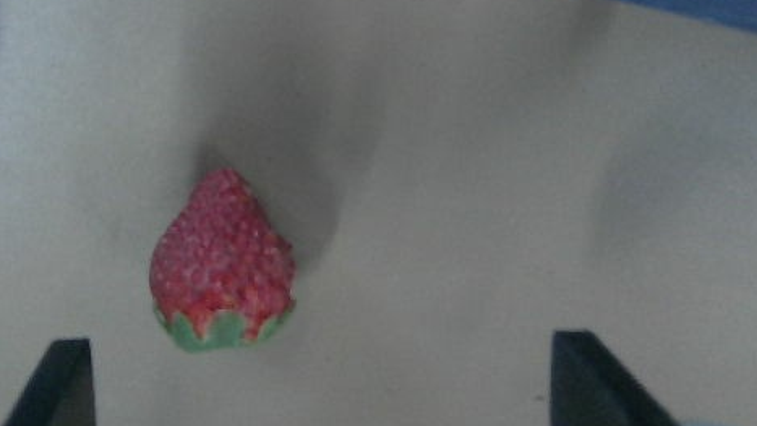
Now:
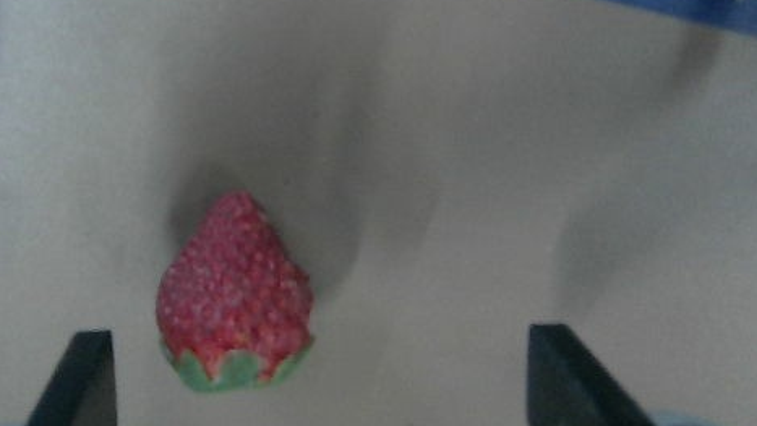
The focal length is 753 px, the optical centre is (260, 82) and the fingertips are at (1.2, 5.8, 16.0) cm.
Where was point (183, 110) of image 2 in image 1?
[174, 92]
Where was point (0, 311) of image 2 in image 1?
[4, 285]
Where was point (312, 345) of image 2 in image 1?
[295, 306]
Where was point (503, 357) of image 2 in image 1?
[474, 322]
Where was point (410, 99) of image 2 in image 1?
[384, 80]
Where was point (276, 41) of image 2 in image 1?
[259, 26]
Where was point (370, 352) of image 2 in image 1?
[349, 317]
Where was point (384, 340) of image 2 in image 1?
[363, 305]
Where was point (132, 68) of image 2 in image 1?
[126, 53]
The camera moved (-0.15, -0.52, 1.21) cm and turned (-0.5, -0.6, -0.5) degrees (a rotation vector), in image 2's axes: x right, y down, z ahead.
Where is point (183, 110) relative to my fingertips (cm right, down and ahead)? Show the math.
Match in image 1: (174, 92)
Lens distortion: small
Corrected for the turn = (174, 92) rotated by (0.5, 0.6, 0.5) degrees = (182, 85)
Shift in y = 85 - 110 = -25 px
Pixels from centre = 85 - 82 = 3 px
Depth = (focal length * move down - pixels from centre * move ahead) / shift = (753 * (-0.52) - 3 * 1.21) / (-25) = (-391.56 - 3.63) / (-25) = -395.19 / (-25) = 15.8 cm
Right of the camera = (x - centre x) * depth / focal length = (183 - 260) * 15.8 / 753 = -1.6 cm
Down from the camera = (y - centre y) * depth / focal length = (110 - 82) * 15.8 / 753 = 0.6 cm
From the fingertips = (right, down, depth) - fingertips = (-1.6, 0.6, 15.8) - (1.2, 5.8, 16.0) = (-2.8, -5.2, -0.2) cm
Would the fingertips close on that exact spot? no
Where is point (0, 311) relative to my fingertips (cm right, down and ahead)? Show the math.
Match in image 1: (4, 285)
Lens distortion: small
Corrected for the turn = (4, 285) rotated by (0.5, 0.6, 0.5) degrees = (12, 275)
Shift in y = 275 - 311 = -36 px
Pixels from centre = 275 - 82 = 193 px
Depth = (focal length * move down - pixels from centre * move ahead) / shift = (753 * (-0.52) - 193 * 1.21) / (-36) = (-391.56 - 233.53) / (-36) = -625.09 / (-36) = 17.4 cm
Right of the camera = (x - centre x) * depth / focal length = (0 - 260) * 17.4 / 753 = -6.0 cm
Down from the camera = (y - centre y) * depth / focal length = (311 - 82) * 17.4 / 753 = 5.3 cm
From the fingertips = (right, down, depth) - fingertips = (-6.0, 5.3, 17.4) - (1.2, 5.8, 16.0) = (-7.2, -0.5, 1.4) cm
Would the fingertips close on that exact spot? no
